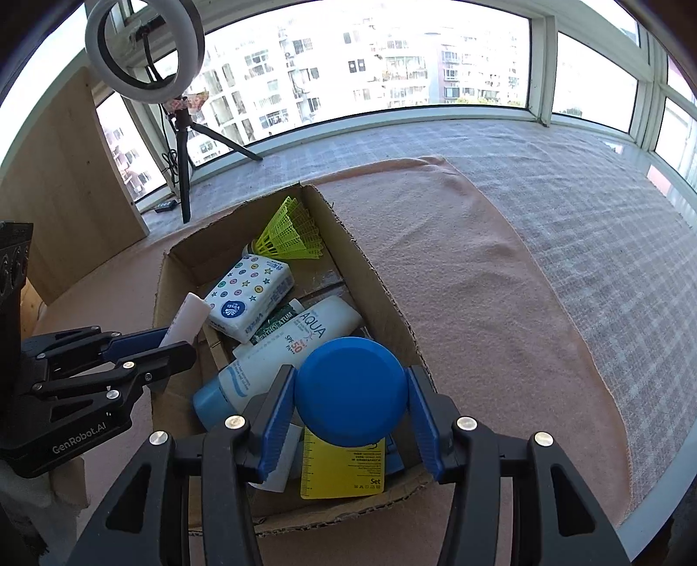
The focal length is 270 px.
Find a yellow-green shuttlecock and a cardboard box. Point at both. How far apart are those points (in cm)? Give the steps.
Yellow-green shuttlecock: pixel (291, 234), depth ≈ 22.2 cm
Cardboard box: pixel (201, 258), depth ≈ 25.6 cm
Offset in the image plane ≈ 11.0 cm
Depth offset = 25.6 − 22.2 = 3.4 cm
Distance = √(offset in the image plane² + depth offset²) = √(11.0² + 3.4²) = 11.5 cm
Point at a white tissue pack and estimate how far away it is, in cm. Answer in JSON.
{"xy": [255, 285], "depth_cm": 20.9}
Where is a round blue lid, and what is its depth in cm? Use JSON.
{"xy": [352, 384], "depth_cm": 10.5}
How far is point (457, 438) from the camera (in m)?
0.069
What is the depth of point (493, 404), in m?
0.164
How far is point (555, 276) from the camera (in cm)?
21.4
